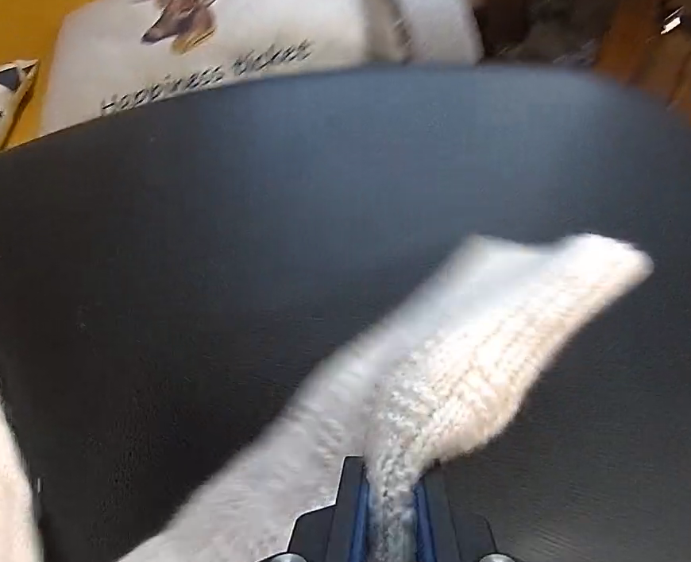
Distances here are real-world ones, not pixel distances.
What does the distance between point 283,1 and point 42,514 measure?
0.626 meters

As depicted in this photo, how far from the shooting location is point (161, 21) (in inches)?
22.94

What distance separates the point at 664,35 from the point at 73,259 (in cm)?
92.7

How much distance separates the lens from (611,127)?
0.301 metres

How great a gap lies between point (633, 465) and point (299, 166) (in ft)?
0.791

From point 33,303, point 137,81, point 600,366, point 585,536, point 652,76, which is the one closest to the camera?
point 585,536

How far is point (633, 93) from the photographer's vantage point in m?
0.329

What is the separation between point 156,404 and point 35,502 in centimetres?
8.3

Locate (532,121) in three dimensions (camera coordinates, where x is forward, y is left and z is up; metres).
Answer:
(0.305, -0.123, 0.111)

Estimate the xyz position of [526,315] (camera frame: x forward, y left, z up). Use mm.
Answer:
(151, -58, -11)

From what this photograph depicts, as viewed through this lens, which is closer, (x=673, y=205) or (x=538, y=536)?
(x=538, y=536)

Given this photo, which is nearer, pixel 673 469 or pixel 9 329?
pixel 673 469

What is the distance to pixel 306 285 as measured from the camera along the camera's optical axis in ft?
0.797

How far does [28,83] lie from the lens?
2.373ft

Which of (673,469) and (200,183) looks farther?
(200,183)

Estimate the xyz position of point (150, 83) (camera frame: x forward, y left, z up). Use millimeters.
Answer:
(583, 261, 266)

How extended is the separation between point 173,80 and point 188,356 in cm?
49.2

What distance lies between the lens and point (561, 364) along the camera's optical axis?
208 mm

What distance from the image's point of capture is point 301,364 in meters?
0.219

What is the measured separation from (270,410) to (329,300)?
2.38 inches

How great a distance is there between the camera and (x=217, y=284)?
248mm

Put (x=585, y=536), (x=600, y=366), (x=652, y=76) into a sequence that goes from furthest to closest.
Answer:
(x=652, y=76), (x=600, y=366), (x=585, y=536)

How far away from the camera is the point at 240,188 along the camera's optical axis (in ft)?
0.937
